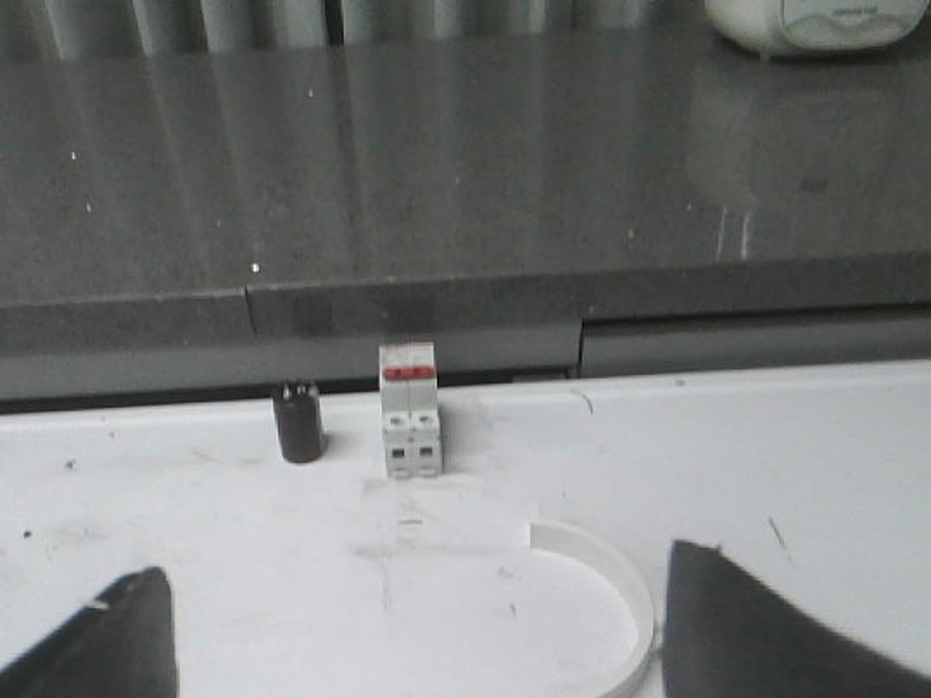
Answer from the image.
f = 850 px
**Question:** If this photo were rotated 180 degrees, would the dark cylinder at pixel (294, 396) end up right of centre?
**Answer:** yes

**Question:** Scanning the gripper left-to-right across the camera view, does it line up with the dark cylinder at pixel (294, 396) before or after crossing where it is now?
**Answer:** before

